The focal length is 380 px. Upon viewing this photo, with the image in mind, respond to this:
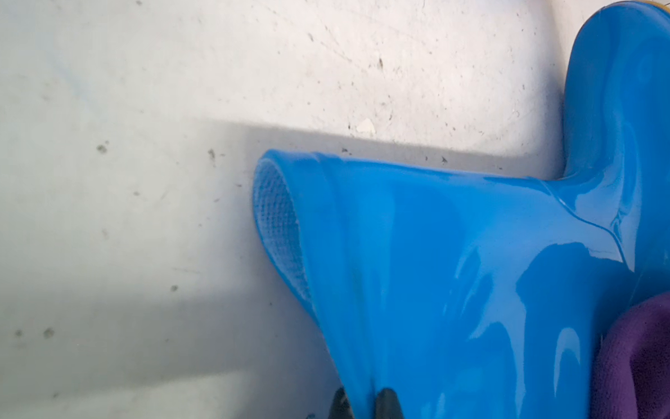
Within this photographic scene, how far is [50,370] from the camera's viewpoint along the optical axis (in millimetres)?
75

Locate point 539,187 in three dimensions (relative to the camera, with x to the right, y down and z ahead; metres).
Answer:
(0.088, -0.009, 0.159)

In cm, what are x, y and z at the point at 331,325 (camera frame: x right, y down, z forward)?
(-0.1, 2.3, 8.2)

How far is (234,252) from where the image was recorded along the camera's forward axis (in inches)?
3.92

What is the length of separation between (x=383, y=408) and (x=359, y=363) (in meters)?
0.01

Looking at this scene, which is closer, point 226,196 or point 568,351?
point 226,196

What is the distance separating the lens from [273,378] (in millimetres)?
107

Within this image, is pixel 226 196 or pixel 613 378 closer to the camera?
pixel 226 196

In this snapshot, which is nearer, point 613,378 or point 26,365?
point 26,365

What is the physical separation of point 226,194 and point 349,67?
0.06m

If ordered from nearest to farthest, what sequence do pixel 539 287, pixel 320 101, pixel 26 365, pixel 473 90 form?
1. pixel 26 365
2. pixel 320 101
3. pixel 539 287
4. pixel 473 90

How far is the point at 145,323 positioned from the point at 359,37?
0.11 meters

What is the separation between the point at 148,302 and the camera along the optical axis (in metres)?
0.09

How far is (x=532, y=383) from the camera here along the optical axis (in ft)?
0.48

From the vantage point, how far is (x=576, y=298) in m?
0.17

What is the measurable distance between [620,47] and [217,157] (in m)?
0.23

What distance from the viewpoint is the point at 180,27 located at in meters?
0.09

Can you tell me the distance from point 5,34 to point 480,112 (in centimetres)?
17.7

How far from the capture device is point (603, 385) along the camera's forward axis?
171 mm

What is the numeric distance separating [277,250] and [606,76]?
224 millimetres

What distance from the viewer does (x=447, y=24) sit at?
0.565ft

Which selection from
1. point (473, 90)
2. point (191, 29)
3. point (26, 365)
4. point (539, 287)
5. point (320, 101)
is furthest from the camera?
point (473, 90)

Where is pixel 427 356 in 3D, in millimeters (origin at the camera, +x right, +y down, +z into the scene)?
(27, 40, 111)
